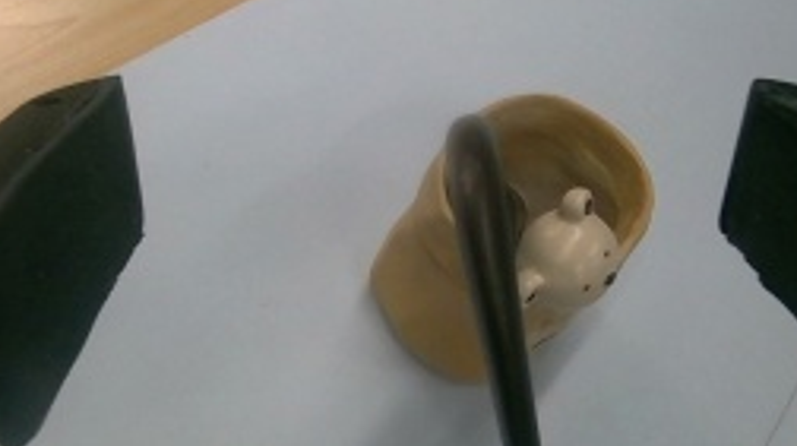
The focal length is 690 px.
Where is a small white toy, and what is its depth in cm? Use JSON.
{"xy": [567, 260], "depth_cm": 17.7}
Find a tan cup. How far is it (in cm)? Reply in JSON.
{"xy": [564, 150], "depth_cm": 24.7}
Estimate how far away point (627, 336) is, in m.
0.28
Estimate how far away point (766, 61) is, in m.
0.40
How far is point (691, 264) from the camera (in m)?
0.31
